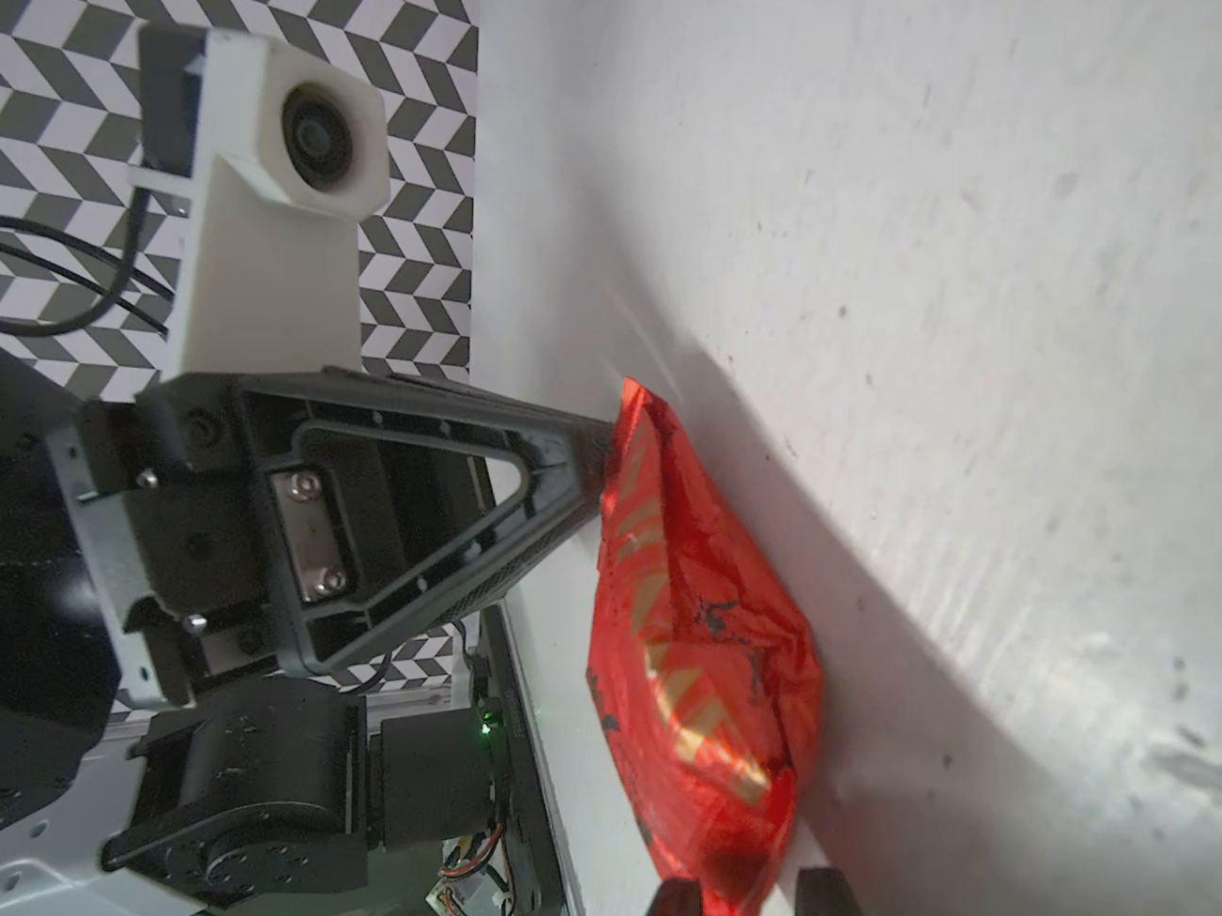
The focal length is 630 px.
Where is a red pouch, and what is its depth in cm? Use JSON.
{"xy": [702, 663], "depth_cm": 9.8}
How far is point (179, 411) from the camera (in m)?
0.139
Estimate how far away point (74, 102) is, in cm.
35.5
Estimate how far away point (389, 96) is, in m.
0.403
